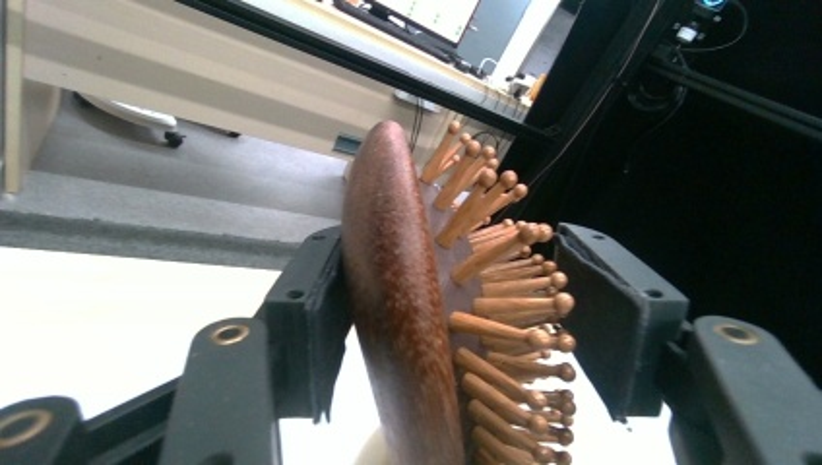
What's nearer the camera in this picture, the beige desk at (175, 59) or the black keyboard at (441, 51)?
The beige desk.
